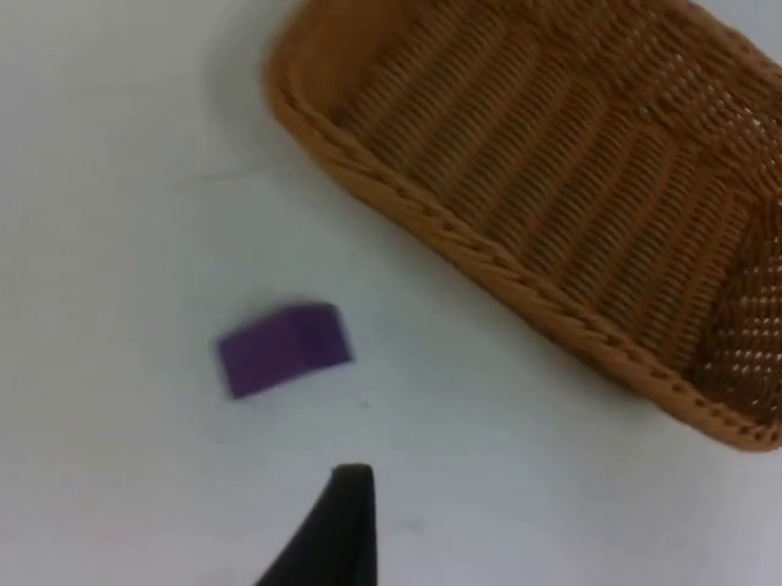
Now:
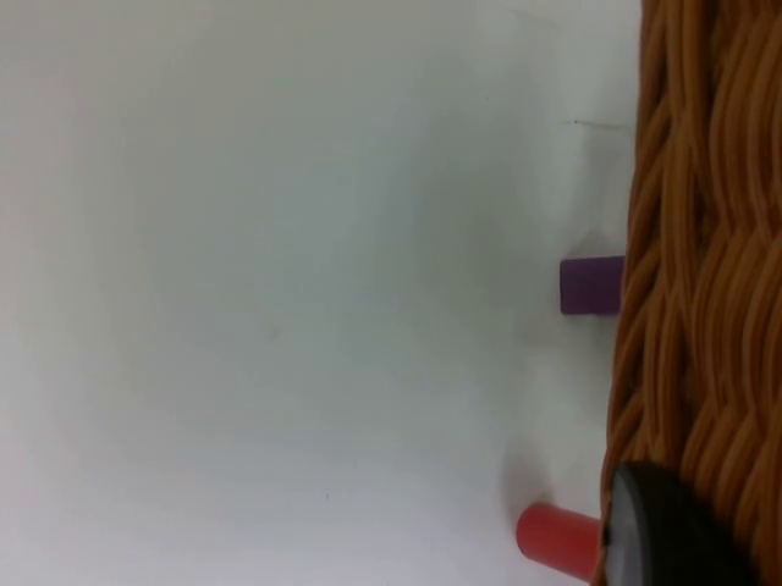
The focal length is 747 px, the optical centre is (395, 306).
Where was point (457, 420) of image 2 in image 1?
[130, 563]
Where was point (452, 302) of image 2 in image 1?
[82, 424]
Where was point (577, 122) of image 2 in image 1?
[199, 157]
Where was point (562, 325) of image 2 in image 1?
[249, 394]
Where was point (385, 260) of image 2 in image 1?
out of view
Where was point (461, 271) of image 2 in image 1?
[84, 384]
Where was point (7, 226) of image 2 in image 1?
out of view
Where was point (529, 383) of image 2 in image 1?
[222, 481]
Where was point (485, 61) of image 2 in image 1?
[49, 133]
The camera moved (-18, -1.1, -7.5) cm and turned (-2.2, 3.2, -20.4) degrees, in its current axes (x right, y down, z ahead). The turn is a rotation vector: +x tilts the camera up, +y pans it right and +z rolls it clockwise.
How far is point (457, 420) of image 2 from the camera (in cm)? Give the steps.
Same point in image 1: (130, 563)
Lens distortion: small
Corrected for the turn = (130, 563) rotated by (2.2, -3.2, 20.4) degrees = (16, 421)
Parallax in x = 16 - 457 = -441 px
Pixels from centre = 16 - 395 = -379 px
Depth = (focal length * move right - pixels from centre * move ahead) / parallax = (747 * (-18) - (-379) * (-7.5)) / (-441) = (-13446 - 2842.5) / (-441) = -16288.5 / (-441) = 36.9 cm
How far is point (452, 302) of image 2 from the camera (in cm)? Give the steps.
Same point in image 1: (82, 424)
Lens distortion: small
Corrected for the turn = (82, 424) rotated by (2.2, -3.2, 20.4) degrees = (16, 272)
Parallax in x = 16 - 452 = -436 px
Pixels from centre = 16 - 395 = -379 px
Depth = (focal length * move right - pixels from centre * move ahead) / parallax = (747 * (-18) - (-379) * (-7.5)) / (-436) = (-13446 - 2842.5) / (-436) = -16288.5 / (-436) = 37.4 cm
